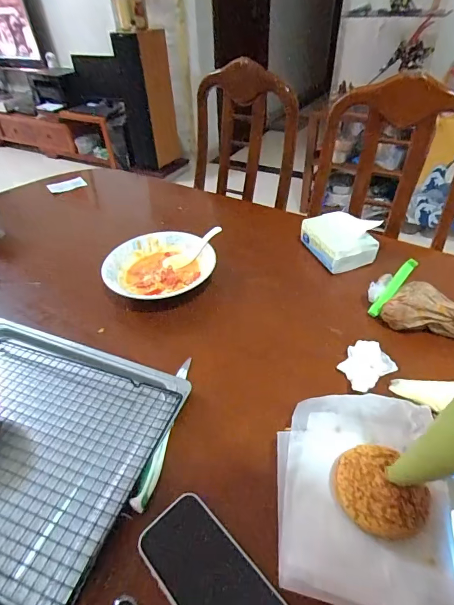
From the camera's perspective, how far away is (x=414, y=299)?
0.535 metres

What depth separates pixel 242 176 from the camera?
1.143 meters

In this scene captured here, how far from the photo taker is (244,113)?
1088 mm

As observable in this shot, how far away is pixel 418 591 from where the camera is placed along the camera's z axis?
29.6cm

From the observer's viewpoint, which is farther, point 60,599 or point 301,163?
point 301,163

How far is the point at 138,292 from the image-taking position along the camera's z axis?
62.9cm

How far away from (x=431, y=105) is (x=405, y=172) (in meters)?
0.142

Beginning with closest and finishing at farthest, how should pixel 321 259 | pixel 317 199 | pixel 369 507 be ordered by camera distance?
1. pixel 369 507
2. pixel 321 259
3. pixel 317 199

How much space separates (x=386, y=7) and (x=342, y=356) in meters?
1.851

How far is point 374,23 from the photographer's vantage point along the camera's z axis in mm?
1650

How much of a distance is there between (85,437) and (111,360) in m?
0.126

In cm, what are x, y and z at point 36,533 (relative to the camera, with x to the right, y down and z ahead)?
(-19.3, 23.5, 36.7)

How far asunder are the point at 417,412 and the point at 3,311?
0.657m

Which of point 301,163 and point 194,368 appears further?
point 301,163

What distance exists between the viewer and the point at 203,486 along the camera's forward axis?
41.2 centimetres

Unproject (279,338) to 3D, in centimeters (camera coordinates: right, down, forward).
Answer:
(8.4, 5.8, 58.5)

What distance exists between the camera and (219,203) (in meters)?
0.865

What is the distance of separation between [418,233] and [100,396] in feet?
6.835

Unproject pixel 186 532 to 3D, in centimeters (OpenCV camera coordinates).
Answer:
(-4.0, 23.2, 36.6)

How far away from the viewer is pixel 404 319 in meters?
0.538

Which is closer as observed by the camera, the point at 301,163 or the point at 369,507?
the point at 369,507

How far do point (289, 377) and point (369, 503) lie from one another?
220 millimetres

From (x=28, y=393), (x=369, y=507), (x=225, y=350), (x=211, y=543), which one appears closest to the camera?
(x=369, y=507)
